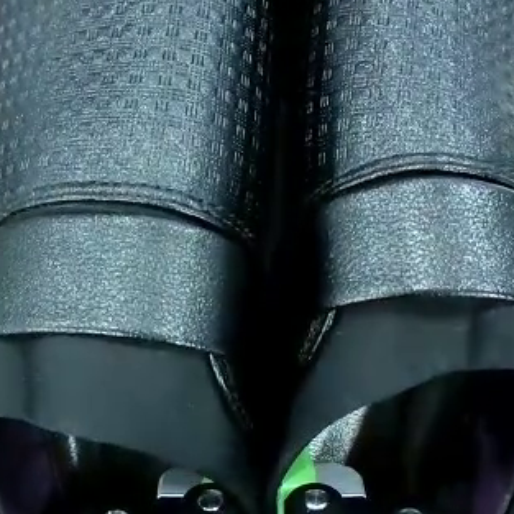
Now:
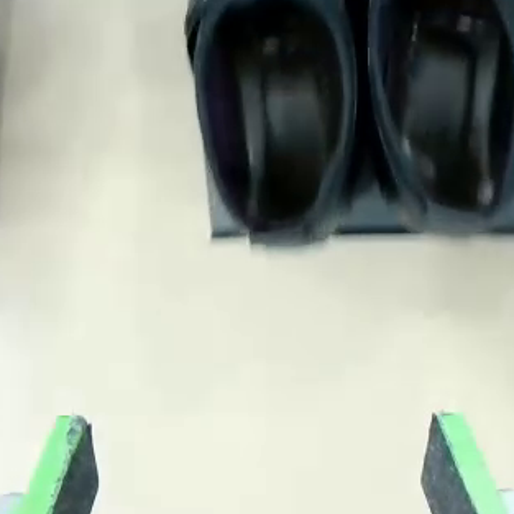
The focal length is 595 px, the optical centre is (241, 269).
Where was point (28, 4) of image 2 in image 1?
out of view
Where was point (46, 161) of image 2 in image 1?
out of view
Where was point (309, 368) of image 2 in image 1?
out of view
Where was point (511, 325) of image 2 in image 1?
out of view
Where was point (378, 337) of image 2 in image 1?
out of view
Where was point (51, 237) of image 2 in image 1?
out of view
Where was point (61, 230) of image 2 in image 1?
out of view
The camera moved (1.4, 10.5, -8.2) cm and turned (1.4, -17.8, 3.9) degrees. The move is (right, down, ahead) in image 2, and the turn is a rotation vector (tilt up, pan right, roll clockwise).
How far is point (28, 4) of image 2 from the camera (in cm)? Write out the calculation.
In image 1: out of view, so can't triangulate
Depth ≈ 43.8 cm
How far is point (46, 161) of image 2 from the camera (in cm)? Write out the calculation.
In image 1: out of view, so can't triangulate
Depth ≈ 43.7 cm
